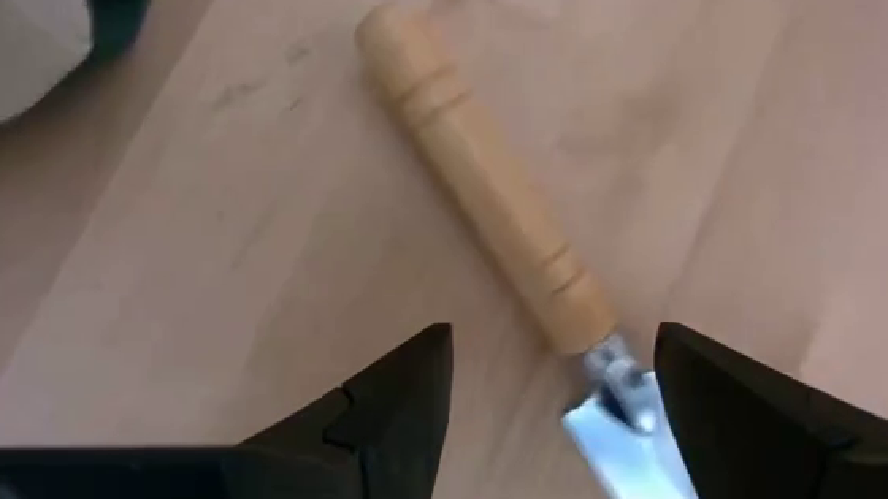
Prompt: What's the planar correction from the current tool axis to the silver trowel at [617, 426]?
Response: 1.8 cm right, then 2.9 cm down

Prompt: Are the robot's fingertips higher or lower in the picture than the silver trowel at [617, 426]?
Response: higher

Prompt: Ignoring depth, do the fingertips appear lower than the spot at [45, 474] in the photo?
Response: no

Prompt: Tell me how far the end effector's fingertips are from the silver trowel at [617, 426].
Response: 3.5 cm

